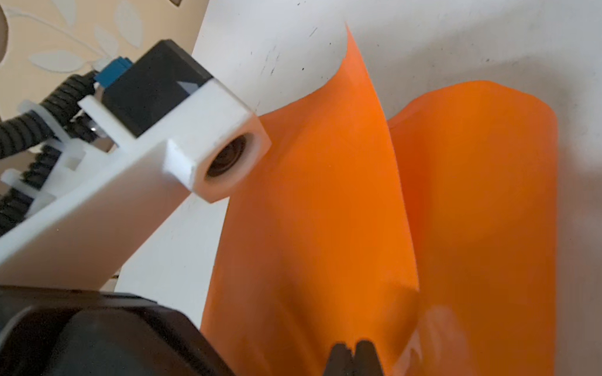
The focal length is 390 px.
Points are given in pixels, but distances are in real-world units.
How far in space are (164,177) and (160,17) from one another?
69.2cm

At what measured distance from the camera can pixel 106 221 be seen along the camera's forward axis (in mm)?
140

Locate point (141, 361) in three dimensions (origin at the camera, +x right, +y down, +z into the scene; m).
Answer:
(-0.038, 0.039, 0.107)

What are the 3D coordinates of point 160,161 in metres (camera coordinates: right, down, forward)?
(-0.046, -0.009, 0.140)

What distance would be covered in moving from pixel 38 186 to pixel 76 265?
0.028m

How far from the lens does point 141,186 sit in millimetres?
141

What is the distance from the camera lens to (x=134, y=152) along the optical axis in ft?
0.442

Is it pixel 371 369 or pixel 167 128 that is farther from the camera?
pixel 167 128

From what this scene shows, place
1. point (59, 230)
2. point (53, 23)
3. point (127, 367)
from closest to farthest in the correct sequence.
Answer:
1. point (127, 367)
2. point (59, 230)
3. point (53, 23)

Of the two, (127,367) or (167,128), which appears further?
(167,128)

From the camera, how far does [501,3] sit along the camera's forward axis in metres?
0.195

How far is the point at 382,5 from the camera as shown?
0.933ft

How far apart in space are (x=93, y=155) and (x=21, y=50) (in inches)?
24.32

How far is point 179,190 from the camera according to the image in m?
0.153

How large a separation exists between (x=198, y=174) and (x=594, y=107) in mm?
158

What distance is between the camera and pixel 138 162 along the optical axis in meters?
0.135

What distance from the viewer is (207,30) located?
66.0 cm

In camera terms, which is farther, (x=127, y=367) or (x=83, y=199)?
(x=83, y=199)

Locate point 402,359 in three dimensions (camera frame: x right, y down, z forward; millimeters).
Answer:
(32, 49, 125)

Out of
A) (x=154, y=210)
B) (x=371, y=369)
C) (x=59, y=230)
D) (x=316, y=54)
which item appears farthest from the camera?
(x=316, y=54)

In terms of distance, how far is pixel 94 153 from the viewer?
0.476 ft

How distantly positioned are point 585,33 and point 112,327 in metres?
0.204
